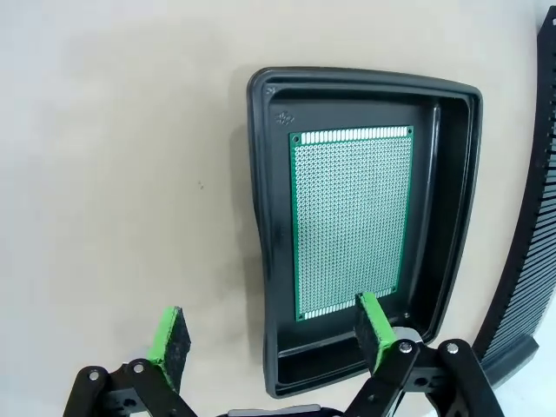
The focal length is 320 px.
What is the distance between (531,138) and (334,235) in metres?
0.229

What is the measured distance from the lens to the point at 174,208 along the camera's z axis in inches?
5.70

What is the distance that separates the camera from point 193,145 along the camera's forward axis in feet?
0.454

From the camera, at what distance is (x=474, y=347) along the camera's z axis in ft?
1.006

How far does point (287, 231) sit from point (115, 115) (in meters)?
0.103

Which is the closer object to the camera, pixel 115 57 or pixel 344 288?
pixel 115 57

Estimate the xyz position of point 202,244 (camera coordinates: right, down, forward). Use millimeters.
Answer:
(-38, 16, 156)

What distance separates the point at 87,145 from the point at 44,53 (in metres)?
0.051

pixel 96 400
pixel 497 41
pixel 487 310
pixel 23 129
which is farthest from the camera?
pixel 487 310

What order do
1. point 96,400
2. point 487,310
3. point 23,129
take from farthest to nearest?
point 487,310, point 23,129, point 96,400

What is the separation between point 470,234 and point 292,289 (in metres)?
0.162

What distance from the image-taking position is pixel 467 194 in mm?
167

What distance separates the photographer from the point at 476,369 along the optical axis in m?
0.076

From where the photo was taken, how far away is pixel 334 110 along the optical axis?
153 mm

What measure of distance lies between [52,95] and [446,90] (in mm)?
190

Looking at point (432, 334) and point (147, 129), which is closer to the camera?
point (147, 129)

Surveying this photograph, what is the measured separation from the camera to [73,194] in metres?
0.126

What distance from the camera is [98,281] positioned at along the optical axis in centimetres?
14.3

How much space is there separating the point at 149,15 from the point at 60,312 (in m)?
0.160

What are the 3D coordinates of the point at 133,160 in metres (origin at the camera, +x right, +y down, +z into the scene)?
(-0.065, -0.024, 0.131)

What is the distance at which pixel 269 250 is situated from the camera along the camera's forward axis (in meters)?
0.135

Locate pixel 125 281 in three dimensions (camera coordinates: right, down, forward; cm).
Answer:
(-7.9, 3.6, 14.8)

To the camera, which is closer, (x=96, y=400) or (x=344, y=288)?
(x=96, y=400)
